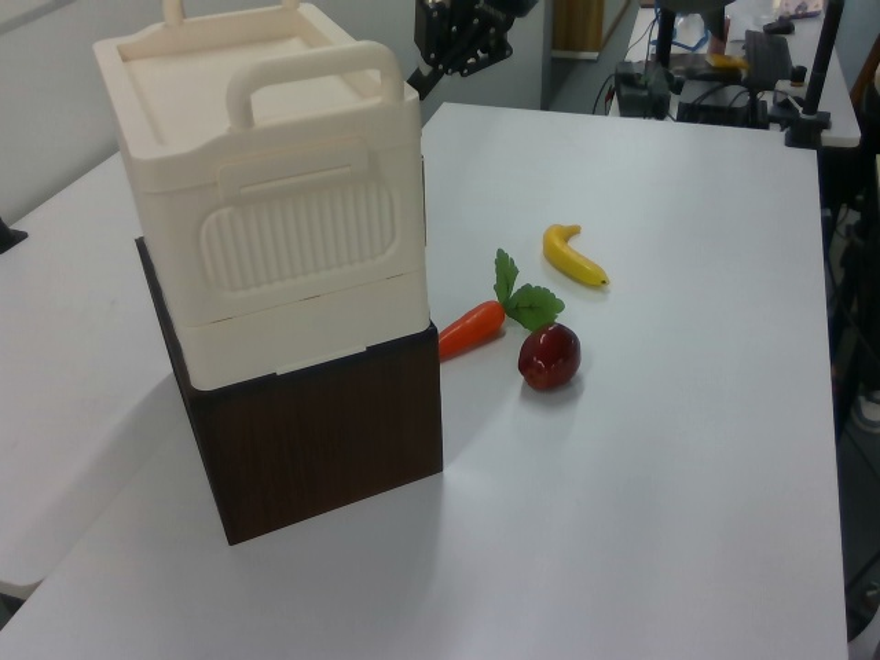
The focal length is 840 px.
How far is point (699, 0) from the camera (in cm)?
68.0
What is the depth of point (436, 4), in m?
0.779
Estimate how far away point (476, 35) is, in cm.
82.2
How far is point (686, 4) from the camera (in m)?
0.688
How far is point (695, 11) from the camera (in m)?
0.698
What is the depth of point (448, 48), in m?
0.816
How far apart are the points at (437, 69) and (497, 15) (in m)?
0.077
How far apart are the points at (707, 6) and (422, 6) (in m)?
0.255
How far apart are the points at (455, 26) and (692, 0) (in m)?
0.226
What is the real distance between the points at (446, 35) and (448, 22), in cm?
2.8
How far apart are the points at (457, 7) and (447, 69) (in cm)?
7.3
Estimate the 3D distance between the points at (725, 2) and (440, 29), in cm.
27.2
